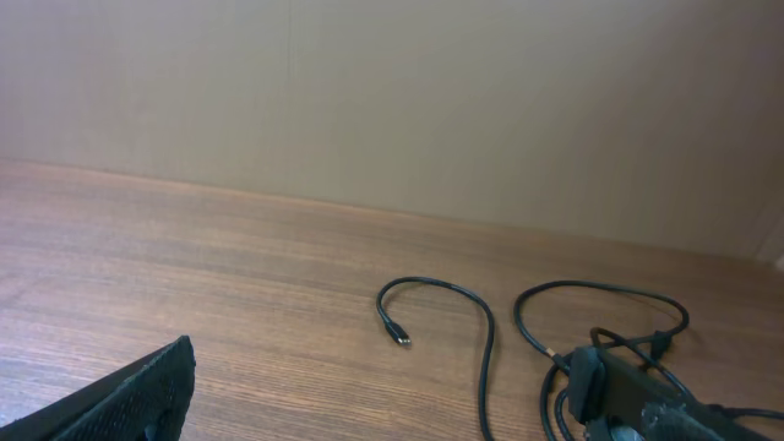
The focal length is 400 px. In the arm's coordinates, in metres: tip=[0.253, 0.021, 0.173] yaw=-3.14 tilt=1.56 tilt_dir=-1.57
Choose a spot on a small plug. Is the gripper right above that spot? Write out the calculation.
Small plug: at (396, 331)
Where the gripper would land: below the picture
Gap right in the picture: about 0.025 m
Gap up in the picture: about 0.225 m
Picture right, in the arm's axes = (cos(yaw), sin(yaw)) = (cos(-3.14), sin(-3.14)) = (-1.000, -0.002)
Picture up, in the arm's axes = (-sin(yaw), cos(yaw)) = (0.002, -1.000)
Move = gap right * picture right + gap up * picture up = 0.025 * (-1.000, -0.002) + 0.225 * (0.002, -1.000) = (-0.025, -0.225) m
Goal = tip + move = (0.253, 0.021) + (-0.025, -0.225) = (0.228, -0.204) m
Length of the move = sqrt((-0.025)^2 + (-0.225)^2) = 0.226 m
Lined up (within 0.02 m)? 0.226 >= 0.02, so no
